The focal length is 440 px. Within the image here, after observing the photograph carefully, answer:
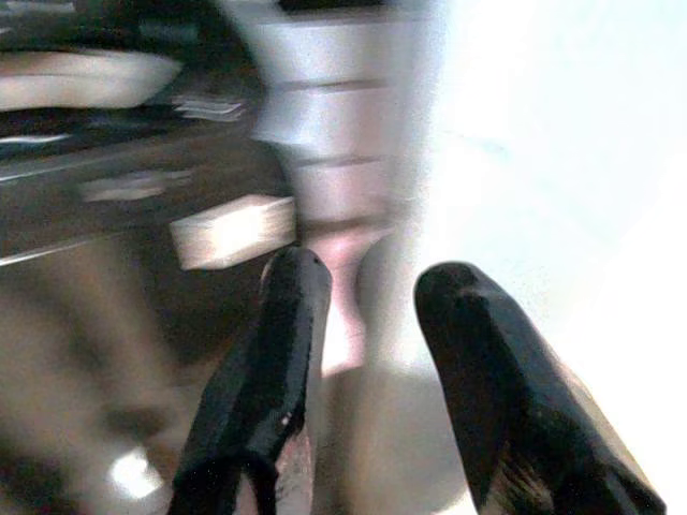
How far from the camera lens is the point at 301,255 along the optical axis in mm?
88

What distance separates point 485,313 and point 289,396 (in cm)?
3.6

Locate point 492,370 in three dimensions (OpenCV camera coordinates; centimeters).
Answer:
(2.2, 1.8, 6.5)

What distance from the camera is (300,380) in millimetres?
61

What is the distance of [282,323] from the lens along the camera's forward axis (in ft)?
0.223

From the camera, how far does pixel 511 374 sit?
0.208 feet

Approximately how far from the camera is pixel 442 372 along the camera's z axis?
0.272 ft

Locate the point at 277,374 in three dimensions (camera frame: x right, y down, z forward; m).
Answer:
(-0.009, 0.017, 0.061)

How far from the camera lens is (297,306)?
7.3 centimetres

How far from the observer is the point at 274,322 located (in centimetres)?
6.8

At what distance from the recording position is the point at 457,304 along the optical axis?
0.261 feet

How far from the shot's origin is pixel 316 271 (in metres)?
0.084

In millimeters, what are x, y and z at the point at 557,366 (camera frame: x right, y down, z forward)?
(32, 17, 66)
